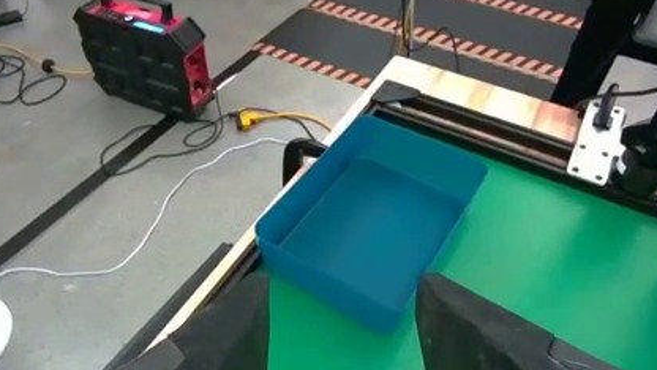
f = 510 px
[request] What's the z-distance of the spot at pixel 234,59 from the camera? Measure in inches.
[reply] Roughly 97.5 inches.
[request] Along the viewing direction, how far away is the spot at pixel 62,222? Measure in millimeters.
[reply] Maybe 1726 millimeters.
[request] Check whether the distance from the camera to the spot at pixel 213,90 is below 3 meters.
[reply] Yep.
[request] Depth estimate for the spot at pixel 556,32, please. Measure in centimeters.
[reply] Its depth is about 271.0 centimeters.
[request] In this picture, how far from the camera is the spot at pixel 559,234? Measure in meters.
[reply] Somewhere near 0.660 meters.
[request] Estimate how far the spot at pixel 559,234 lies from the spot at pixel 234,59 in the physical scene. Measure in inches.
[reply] Best guess: 81.7 inches.
